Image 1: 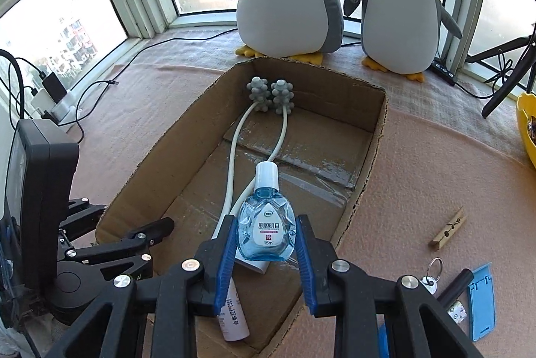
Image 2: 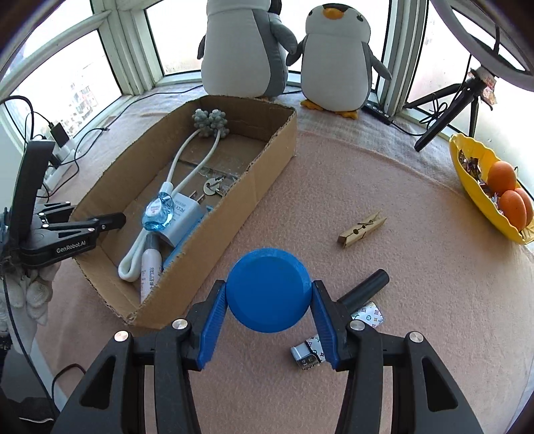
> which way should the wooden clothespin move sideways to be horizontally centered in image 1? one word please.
Left.
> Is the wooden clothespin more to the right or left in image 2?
Right.
